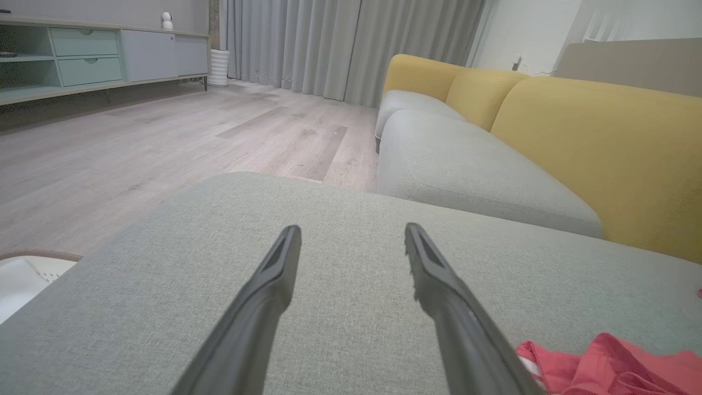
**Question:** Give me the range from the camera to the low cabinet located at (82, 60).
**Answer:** About 1.40 m.

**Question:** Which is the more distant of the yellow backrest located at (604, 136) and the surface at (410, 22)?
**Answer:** The surface at (410, 22).

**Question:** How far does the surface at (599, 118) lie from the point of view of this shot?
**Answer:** About 0.82 m.

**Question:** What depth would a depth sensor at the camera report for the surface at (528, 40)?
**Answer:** About 1.92 m.

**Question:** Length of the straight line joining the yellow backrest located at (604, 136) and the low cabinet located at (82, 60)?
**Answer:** About 2.44 m.

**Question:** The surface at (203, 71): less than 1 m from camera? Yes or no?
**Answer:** No.

